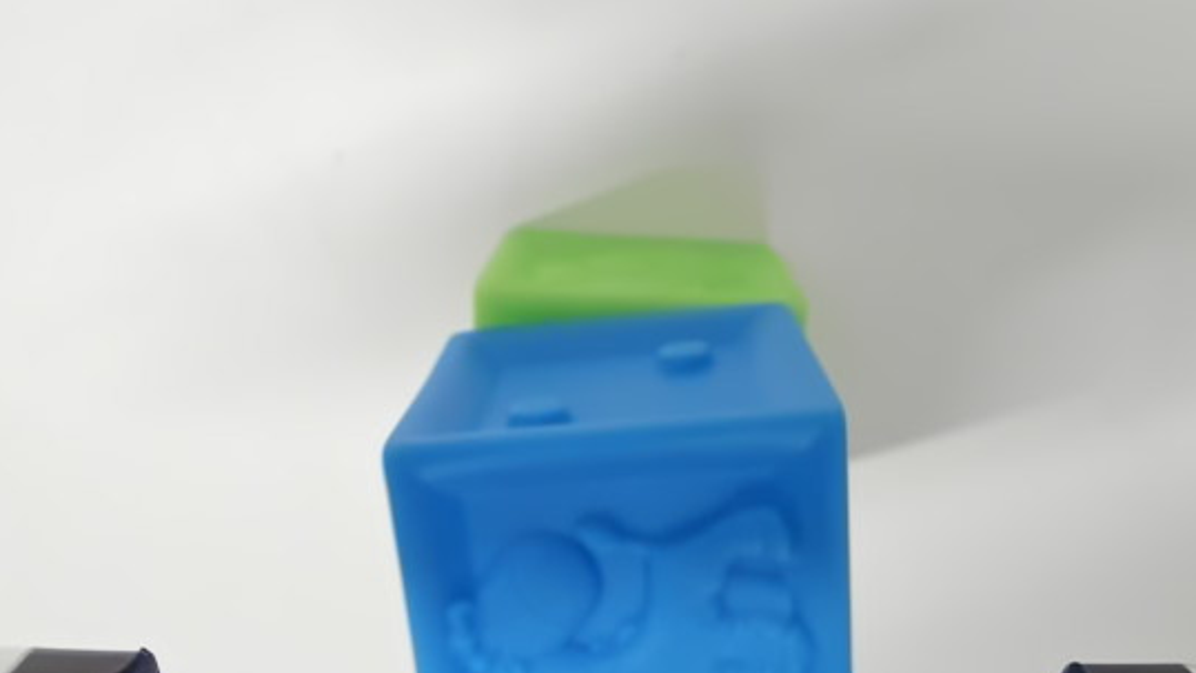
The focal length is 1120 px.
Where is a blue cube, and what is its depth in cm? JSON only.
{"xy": [617, 491], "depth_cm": 13.3}
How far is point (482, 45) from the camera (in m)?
0.216
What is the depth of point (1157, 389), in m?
0.235
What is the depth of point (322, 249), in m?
0.228
